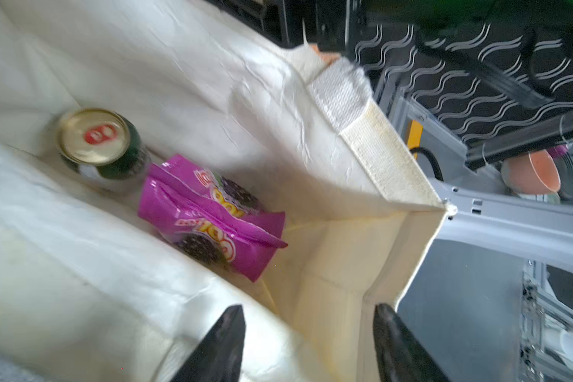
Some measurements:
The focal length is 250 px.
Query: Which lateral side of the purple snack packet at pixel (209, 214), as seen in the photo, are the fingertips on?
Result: Right.
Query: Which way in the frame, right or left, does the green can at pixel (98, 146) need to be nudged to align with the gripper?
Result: Right.
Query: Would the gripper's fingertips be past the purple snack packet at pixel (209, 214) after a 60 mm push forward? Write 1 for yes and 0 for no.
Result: 0
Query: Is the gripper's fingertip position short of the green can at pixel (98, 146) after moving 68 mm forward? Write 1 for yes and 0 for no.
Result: 1
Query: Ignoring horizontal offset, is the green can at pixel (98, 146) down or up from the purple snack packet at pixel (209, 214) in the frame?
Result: Up.
